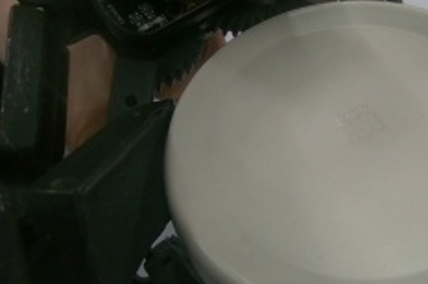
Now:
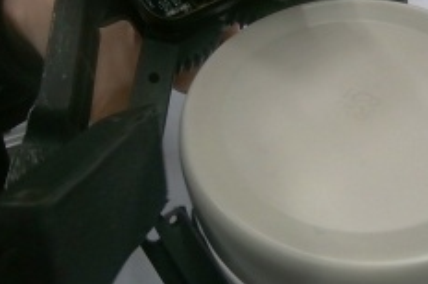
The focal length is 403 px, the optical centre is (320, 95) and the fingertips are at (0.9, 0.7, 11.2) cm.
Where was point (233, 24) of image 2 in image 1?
[216, 31]
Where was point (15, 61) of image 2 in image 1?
out of view
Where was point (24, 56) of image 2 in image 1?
out of view
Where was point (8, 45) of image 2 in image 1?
out of view
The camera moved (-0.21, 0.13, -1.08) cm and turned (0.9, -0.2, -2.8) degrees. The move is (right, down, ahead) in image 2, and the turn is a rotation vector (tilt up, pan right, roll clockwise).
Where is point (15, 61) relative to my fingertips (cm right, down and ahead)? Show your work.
In image 1: out of view, so can't triangulate
Estimated depth ~ 18.8 cm
Right of the camera ~ -14.4 cm
Down from the camera ~ -1.6 cm
Offset = (right, down, depth) - fingertips = (-14.4, -1.6, 18.8) - (0.9, 0.7, 11.2) = (-15.3, -2.3, 7.6) cm
Would the fingertips close on that exact spot? no
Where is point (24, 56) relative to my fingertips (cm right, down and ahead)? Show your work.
In image 1: out of view, so can't triangulate
Estimated depth ~ 18.6 cm
Right of the camera = (x - centre x) * depth / focal length = (24 - 320) * 18.6 / 403 = -13.7 cm
Down from the camera = (y - centre y) * depth / focal length = (56 - 95) * 18.6 / 403 = -1.8 cm
Offset = (right, down, depth) - fingertips = (-13.7, -1.8, 18.6) - (0.9, 0.7, 11.2) = (-14.6, -2.5, 7.4) cm
Would the fingertips close on that exact spot? no
